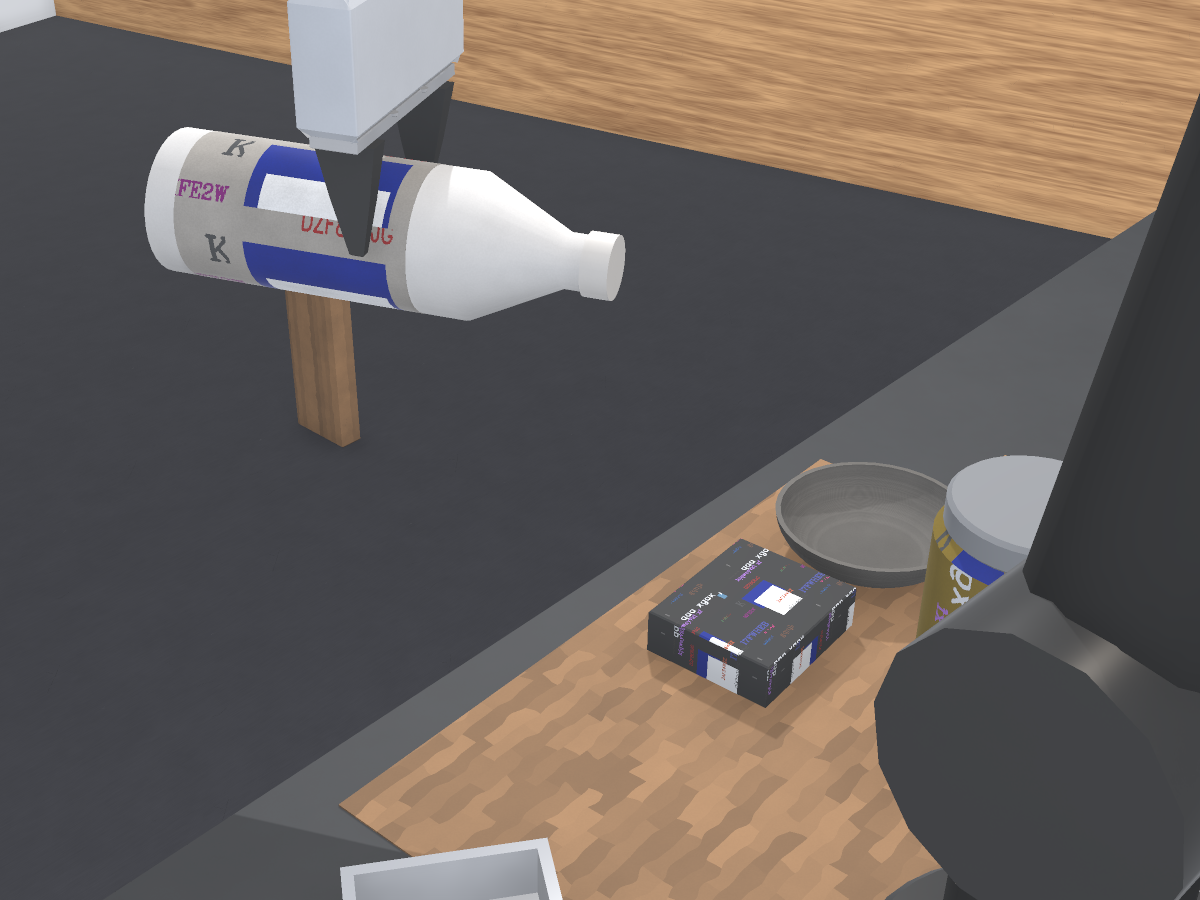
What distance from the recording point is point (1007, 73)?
10.505ft

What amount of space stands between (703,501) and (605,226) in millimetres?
1079

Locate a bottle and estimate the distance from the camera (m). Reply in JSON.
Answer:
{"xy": [415, 238], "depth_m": 0.672}

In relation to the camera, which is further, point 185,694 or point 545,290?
point 185,694

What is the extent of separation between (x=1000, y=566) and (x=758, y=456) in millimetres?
1835

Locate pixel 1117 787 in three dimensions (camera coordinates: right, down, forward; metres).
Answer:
(0.150, 0.097, 0.440)

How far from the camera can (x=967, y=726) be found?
1.557 feet

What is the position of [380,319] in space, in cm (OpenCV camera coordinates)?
(-41.3, -24.6, 286.6)

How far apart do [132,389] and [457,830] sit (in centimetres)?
208.3

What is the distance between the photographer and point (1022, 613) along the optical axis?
46.0cm

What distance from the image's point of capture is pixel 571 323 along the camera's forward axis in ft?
9.397

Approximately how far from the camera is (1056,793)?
45.8 cm

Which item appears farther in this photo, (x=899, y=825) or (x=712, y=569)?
(x=712, y=569)

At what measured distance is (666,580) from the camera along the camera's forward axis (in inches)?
33.91

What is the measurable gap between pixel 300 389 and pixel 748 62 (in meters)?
1.527

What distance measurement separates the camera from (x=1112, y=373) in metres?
0.425

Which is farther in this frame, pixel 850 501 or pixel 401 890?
pixel 850 501

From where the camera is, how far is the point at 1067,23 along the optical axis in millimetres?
3095
